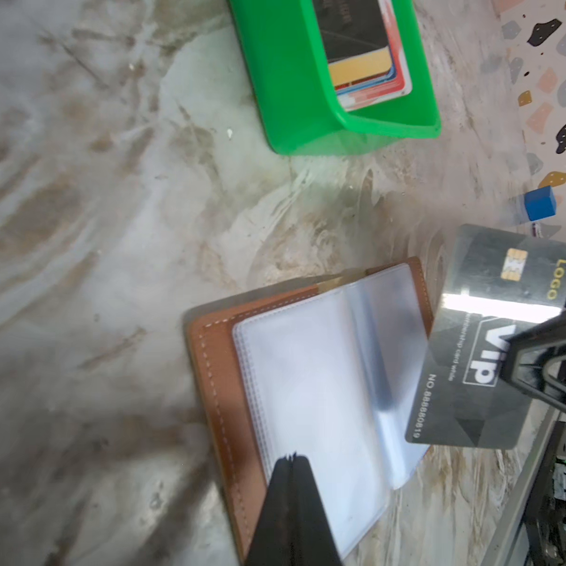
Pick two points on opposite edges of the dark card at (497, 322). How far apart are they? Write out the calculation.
Real size ≈ 8.5 cm
Endpoints: (464, 445), (521, 234)
Apparent size = √((521 - 464)² + (445 - 234)²) = 219 px
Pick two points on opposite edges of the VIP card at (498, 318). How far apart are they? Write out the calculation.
Real size ≈ 8.5 cm
Endpoints: (465, 445), (521, 234)
Apparent size = √((521 - 465)² + (445 - 234)²) = 218 px
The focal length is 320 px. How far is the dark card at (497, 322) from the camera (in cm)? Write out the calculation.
Depth = focal length × real size / apparent size = 320 × 8.5 / 219 = 12.4 cm
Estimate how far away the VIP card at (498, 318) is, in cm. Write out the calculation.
Depth = focal length × real size / apparent size = 320 × 8.5 / 218 = 12.5 cm
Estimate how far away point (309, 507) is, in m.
0.073
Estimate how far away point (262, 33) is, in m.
0.118
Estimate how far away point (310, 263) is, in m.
0.145
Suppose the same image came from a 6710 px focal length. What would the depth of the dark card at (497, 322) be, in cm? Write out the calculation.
Depth = focal length × real size / apparent size = 6710 × 8.5 / 219 = 260.4 cm
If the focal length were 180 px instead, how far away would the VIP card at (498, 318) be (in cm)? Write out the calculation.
Depth = focal length × real size / apparent size = 180 × 8.5 / 218 = 7.0 cm
